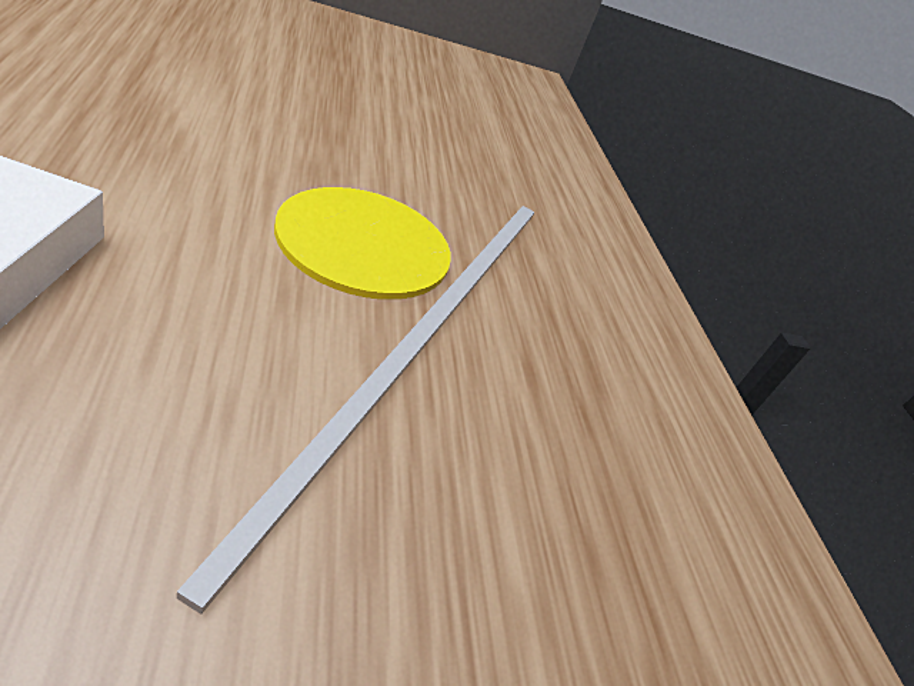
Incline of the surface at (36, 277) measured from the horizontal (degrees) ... 90 deg
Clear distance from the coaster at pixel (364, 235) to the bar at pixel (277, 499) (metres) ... 0.006m
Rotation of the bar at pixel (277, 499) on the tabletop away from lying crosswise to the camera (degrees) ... 66 deg
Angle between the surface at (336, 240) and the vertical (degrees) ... 90 deg
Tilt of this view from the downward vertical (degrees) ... 51 deg
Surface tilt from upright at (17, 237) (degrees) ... 90 deg
